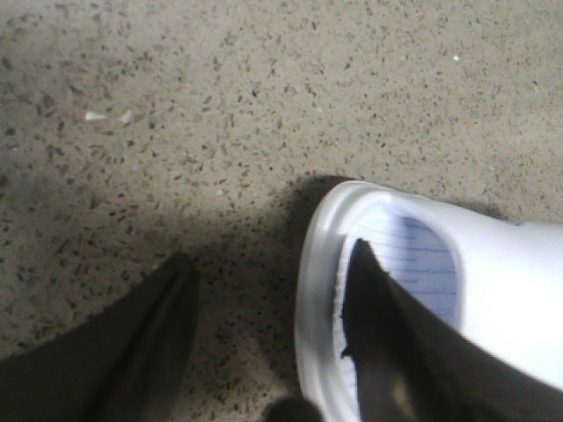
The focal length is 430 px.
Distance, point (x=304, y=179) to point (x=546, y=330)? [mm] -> about 96 mm
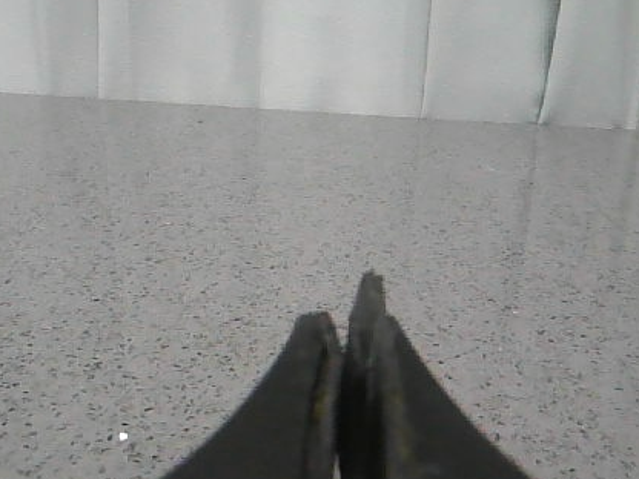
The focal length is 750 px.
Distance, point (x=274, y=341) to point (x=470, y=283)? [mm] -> about 119 mm
